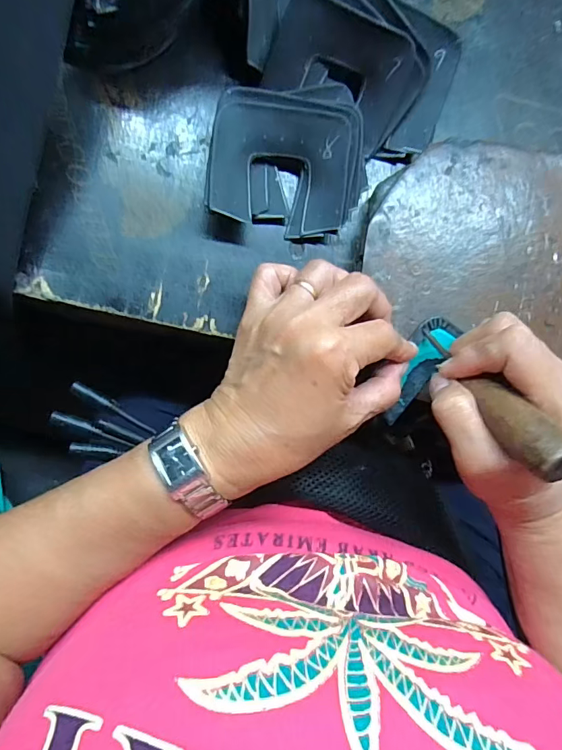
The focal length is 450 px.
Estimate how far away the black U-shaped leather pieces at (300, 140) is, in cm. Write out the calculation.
Edge pixels: (208, 162), (363, 162)
Actual size ≈ 9.8 cm
Size in the image = 363 - 208 = 155 px
Distance from the camera = focal length × actual size / size in the image = 450 × 9.8 / 155 = 28.5 cm
